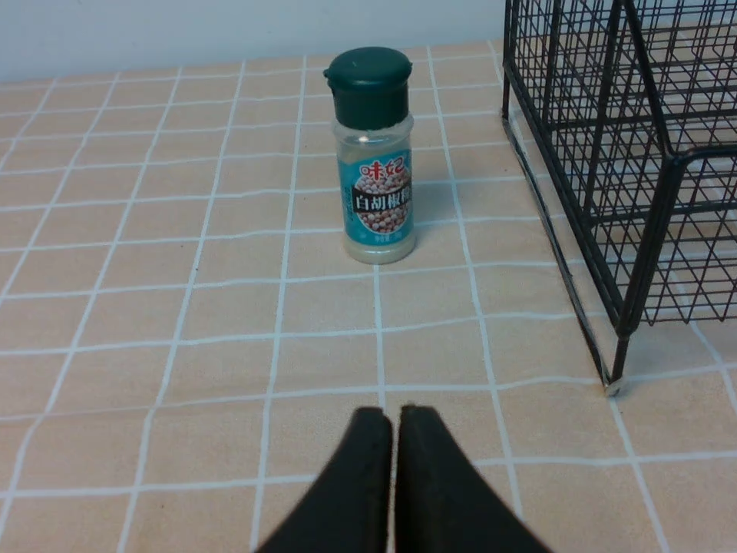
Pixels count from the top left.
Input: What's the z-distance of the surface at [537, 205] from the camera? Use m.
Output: 0.386 meters
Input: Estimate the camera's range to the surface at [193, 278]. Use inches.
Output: 13.9 inches
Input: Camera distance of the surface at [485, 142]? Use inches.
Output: 17.3 inches
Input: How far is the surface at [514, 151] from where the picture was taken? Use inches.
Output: 16.8 inches
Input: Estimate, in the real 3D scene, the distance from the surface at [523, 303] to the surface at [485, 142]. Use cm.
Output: 14.7 centimeters
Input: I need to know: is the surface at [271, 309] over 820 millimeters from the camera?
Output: no
